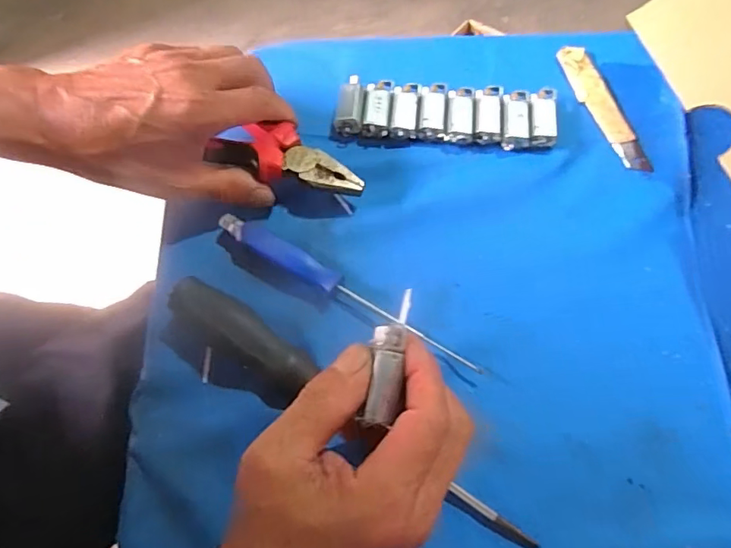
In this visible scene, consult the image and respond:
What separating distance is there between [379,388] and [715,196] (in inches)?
11.44

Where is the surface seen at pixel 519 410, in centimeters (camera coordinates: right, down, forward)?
(9.4, 8.3, 31.1)

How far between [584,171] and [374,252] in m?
0.164

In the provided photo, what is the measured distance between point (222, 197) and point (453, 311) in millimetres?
169

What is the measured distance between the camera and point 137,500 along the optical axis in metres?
0.293

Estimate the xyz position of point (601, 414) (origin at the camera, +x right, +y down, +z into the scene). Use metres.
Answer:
(0.144, 0.085, 0.310)

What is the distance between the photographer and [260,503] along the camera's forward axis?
0.218m

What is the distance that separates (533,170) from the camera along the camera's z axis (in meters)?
0.367

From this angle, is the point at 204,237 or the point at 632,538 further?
the point at 204,237

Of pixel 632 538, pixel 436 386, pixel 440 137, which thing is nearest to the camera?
pixel 436 386

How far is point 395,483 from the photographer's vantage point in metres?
0.206

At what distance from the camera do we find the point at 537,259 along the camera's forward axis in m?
0.342

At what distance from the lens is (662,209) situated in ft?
1.163

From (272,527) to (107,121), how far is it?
234 mm

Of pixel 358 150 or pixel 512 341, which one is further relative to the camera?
pixel 358 150

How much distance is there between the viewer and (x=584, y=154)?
0.376 metres

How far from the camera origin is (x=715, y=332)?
32.7 cm

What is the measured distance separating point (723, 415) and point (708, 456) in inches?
1.09

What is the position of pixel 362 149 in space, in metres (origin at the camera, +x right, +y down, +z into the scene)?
(-0.002, -0.092, 0.380)

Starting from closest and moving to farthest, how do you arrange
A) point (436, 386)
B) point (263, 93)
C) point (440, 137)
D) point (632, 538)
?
point (436, 386)
point (632, 538)
point (263, 93)
point (440, 137)

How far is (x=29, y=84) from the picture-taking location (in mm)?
295

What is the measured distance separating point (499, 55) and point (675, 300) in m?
0.235
